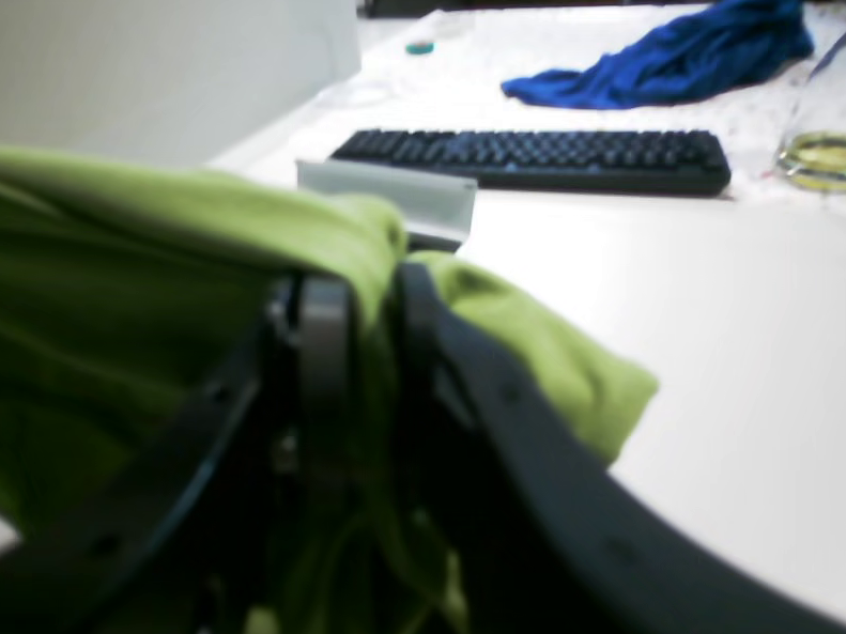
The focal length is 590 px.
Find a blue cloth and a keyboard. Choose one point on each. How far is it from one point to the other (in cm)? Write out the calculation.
Blue cloth: at (721, 49), depth ≈ 80.4 cm
Keyboard: at (578, 161), depth ≈ 62.7 cm
Difference in the image plane ≈ 33.9 cm
Depth difference = 80.4 - 62.7 = 17.7 cm
Straight-line distance = √(difference in the image plane² + depth difference²) = √(33.9² + 17.7²) = 38.2 cm
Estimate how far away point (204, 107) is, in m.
0.80
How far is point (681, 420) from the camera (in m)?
0.37
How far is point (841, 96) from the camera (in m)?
0.56
